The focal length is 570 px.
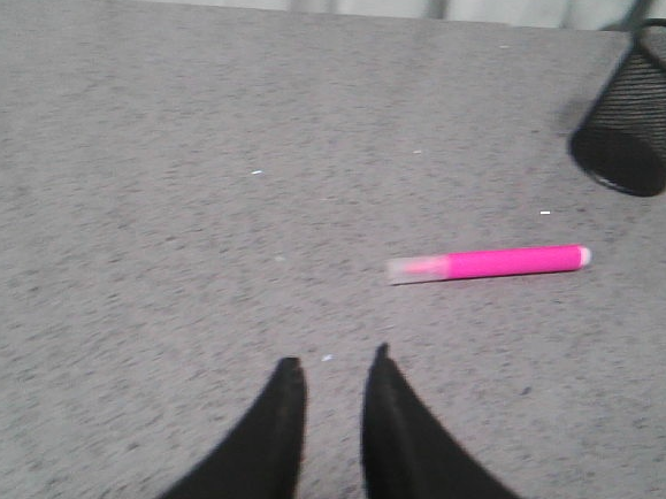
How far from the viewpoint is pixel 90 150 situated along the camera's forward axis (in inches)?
14.29

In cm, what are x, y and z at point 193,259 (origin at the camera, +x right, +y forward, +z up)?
(-7.8, 32.1, -0.5)

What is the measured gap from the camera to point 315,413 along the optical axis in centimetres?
27.4

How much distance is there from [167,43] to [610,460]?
1.363 ft

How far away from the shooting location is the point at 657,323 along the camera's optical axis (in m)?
0.34

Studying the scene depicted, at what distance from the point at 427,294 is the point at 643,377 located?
12.6cm

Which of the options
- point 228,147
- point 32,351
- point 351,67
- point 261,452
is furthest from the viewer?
point 351,67

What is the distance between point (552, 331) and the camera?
0.33 metres

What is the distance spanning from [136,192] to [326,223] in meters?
0.12

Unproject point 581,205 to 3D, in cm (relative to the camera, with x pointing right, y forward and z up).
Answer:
(17.8, 40.5, 3.2)

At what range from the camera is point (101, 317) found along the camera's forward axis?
11.37 inches

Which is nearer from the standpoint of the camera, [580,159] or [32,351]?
[32,351]

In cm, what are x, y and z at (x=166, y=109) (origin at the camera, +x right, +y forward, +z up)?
(-11.7, 40.0, 9.8)

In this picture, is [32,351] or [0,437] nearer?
[0,437]

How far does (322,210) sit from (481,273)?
106 mm

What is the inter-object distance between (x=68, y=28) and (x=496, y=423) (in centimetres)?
41.7

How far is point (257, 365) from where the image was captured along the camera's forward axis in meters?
0.29

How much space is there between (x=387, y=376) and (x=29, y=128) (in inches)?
13.73

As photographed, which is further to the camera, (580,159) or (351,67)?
(351,67)

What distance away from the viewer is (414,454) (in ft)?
0.26

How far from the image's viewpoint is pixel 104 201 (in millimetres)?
337

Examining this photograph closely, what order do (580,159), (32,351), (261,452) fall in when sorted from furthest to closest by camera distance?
(580,159)
(32,351)
(261,452)

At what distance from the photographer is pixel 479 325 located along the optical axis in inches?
12.71
